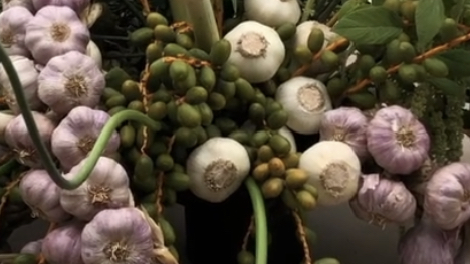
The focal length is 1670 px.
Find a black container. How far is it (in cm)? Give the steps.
Pixel: (231, 232)
Edge pixels: (186, 227), (300, 242)
Apparent size = sqrt((300 - 186)^2 + (242 - 227)^2) = 115 px
Real size ≈ 10.0 cm
Depth = focal length * real size / apparent size = 1670 * 10.0 / 115 = 145.2 cm
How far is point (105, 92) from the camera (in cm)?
129.9
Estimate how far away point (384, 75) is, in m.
1.33
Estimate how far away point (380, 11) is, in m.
1.33
